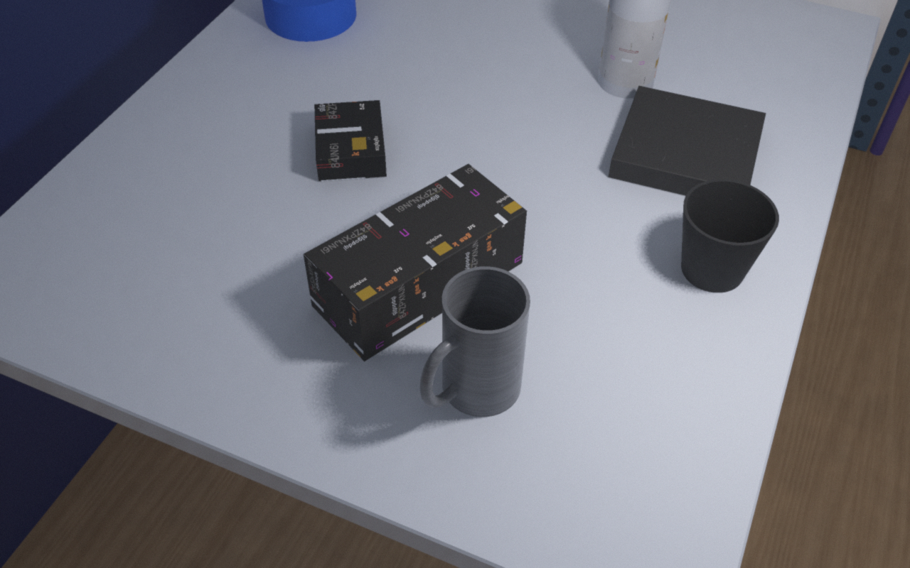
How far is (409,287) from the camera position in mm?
797

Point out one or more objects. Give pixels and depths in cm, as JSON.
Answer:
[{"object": "mug", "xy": [476, 354], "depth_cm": 72.1}]

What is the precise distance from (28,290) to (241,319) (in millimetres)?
204

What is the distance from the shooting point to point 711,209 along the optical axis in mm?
883

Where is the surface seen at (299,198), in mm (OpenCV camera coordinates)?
(-157, -87, 956)

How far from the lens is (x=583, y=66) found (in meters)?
1.107

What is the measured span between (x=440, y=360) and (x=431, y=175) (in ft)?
1.044

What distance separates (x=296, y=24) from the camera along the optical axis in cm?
111.7

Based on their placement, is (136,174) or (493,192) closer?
(493,192)

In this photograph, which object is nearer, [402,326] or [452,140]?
[402,326]

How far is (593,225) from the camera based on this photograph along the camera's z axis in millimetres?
934

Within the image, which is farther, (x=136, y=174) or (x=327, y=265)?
(x=136, y=174)

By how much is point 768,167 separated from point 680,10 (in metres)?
0.298

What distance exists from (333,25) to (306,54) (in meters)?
0.050

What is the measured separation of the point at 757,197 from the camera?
2.815ft

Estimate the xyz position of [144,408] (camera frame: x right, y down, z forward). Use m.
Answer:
(-0.258, 0.104, 0.788)

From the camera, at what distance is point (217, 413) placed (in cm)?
78.5

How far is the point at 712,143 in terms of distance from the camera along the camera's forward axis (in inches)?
38.47
